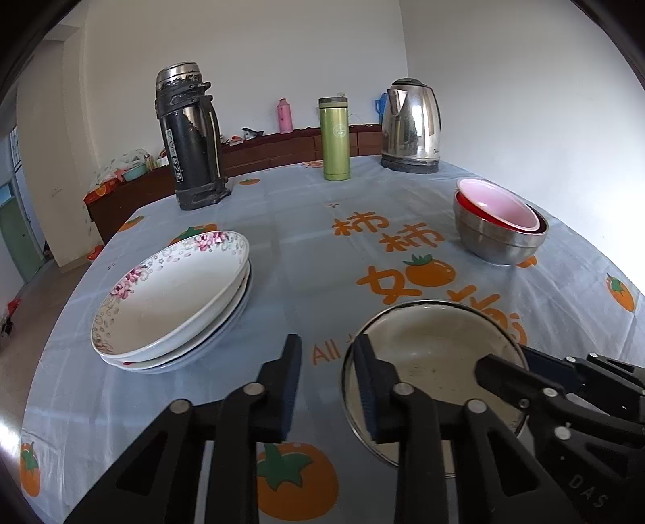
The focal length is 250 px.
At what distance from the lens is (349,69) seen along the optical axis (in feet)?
6.094

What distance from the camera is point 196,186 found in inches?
17.36

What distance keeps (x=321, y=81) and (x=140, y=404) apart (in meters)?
2.703

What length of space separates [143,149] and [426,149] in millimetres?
2691

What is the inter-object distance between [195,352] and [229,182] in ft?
1.855

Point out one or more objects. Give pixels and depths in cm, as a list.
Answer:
- enamel bowl [435, 362]: 14.1 cm
- plates [169, 298]: 23.0 cm

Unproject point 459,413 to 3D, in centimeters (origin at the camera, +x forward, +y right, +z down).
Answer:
(6.5, 4.5, 4.6)

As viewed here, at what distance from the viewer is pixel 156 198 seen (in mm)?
1816

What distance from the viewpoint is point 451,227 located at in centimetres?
31.2

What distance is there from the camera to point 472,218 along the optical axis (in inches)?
8.61

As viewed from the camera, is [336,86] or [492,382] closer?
[492,382]

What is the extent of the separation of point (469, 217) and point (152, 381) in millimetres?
338

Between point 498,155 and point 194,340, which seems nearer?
point 194,340

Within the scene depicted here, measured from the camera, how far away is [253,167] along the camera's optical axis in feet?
6.455

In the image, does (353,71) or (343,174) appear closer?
(343,174)

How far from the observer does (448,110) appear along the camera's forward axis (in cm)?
167.2

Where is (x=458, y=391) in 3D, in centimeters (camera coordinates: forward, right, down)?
(12.4, 8.2, 7.0)

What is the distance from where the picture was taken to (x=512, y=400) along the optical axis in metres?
0.077
